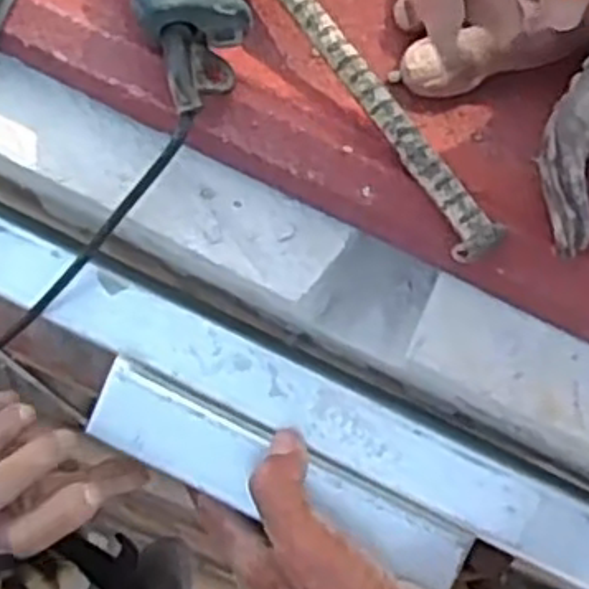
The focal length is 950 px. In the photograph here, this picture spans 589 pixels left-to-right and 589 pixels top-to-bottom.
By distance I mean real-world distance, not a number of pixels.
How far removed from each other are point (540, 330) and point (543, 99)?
10.9cm

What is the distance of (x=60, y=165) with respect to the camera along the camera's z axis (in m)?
0.435

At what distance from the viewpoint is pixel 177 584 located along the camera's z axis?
1.333 meters

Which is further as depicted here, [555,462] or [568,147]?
[555,462]

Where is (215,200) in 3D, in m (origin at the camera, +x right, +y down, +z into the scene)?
(-0.037, -0.043, 0.435)

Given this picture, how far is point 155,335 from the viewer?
18.68 inches

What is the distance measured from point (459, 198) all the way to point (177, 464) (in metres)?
0.183

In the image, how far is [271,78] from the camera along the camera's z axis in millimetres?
432

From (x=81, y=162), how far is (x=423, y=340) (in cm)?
17.7

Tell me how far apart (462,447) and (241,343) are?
4.61 inches

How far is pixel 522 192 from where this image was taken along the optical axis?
436mm

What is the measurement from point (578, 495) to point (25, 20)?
33.9cm

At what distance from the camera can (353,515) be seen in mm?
466

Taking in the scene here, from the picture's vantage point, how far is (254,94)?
420mm

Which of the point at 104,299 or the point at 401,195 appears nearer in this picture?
the point at 401,195

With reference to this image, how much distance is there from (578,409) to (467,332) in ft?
0.185

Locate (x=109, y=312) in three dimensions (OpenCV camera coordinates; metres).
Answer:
(-0.093, 0.009, 0.476)

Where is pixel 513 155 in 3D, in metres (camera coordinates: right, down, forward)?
(0.102, -0.065, 0.445)

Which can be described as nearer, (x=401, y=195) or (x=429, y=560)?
(x=401, y=195)

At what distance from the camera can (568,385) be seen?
0.427 meters

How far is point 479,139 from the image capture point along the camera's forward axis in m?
0.446
